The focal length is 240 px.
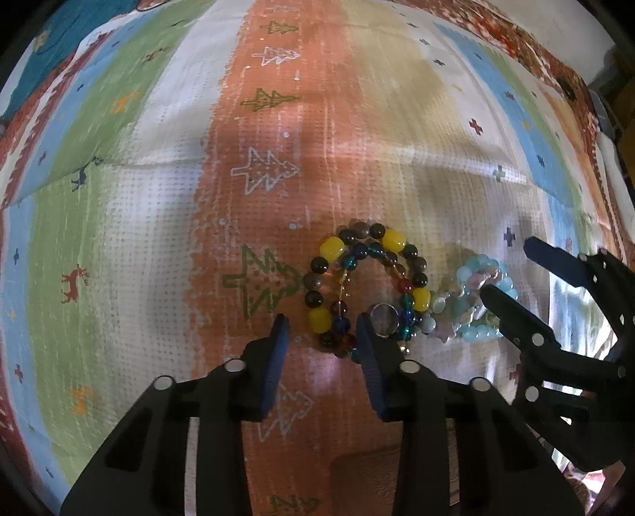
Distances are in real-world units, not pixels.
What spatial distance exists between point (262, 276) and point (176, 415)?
0.275ft

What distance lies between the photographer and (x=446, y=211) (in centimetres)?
15.3

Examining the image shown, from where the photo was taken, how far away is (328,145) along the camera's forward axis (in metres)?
0.148

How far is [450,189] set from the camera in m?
0.157

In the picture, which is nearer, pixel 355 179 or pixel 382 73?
pixel 355 179

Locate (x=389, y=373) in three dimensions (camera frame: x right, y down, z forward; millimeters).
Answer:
(23, 38, 74)

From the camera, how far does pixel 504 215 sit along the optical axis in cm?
16.1

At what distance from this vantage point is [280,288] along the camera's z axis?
5.05 inches

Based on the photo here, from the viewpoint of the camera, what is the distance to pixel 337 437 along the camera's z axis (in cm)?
11.7

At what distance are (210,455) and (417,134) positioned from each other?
21.3 centimetres

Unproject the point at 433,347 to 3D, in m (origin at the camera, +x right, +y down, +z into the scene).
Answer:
(0.071, 0.055, 0.137)

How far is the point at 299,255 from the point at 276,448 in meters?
0.112

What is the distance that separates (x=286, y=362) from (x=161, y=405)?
7.4 cm

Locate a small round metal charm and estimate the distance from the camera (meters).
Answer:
(384, 320), 0.134 meters

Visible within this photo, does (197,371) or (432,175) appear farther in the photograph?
(432,175)

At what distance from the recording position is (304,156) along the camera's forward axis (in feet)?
0.476

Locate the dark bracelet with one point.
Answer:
(365, 278)

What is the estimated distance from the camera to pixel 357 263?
0.139 meters

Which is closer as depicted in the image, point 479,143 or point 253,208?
point 253,208
